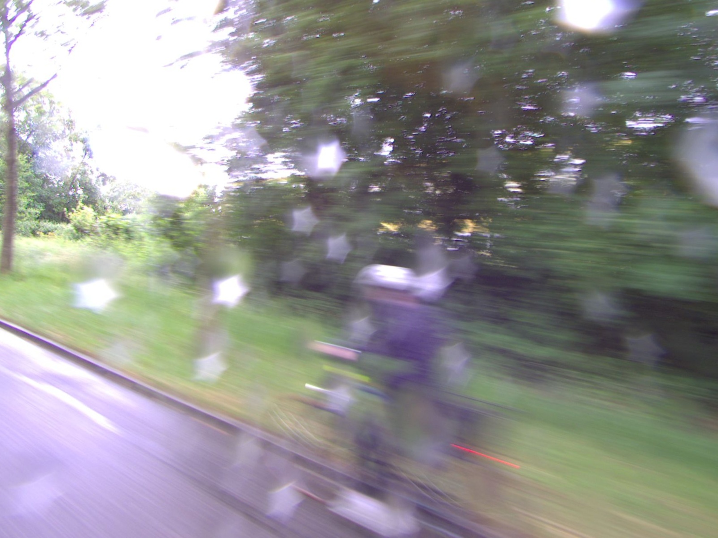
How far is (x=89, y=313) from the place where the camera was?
857 centimetres

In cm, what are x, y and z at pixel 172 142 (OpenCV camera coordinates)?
(-536, -349, 1296)

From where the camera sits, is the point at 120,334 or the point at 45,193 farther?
the point at 45,193

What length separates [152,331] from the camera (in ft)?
25.7

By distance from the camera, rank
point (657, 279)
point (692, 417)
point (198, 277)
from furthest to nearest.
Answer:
point (198, 277)
point (692, 417)
point (657, 279)

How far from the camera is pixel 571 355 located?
6.95 metres

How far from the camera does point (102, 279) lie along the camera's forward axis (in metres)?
13.8

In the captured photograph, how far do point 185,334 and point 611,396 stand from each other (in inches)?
280

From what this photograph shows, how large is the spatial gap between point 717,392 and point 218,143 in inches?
324

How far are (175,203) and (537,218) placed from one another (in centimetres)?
1084

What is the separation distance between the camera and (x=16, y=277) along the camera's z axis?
12843 mm

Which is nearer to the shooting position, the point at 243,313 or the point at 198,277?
the point at 243,313

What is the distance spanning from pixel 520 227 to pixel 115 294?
10.1 m

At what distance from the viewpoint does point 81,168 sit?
1605 inches

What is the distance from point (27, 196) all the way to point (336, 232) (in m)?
33.3

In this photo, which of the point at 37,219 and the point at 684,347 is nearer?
the point at 684,347

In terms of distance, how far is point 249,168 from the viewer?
10880 millimetres

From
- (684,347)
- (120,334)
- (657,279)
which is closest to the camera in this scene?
(657,279)

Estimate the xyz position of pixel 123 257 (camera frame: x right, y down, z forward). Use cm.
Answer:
(-895, -43, 1706)

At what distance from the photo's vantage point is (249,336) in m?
7.50

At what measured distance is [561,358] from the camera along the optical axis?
707 centimetres

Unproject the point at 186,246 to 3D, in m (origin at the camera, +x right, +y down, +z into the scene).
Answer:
(-5.73, -0.71, 14.89)

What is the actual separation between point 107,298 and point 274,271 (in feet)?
13.2
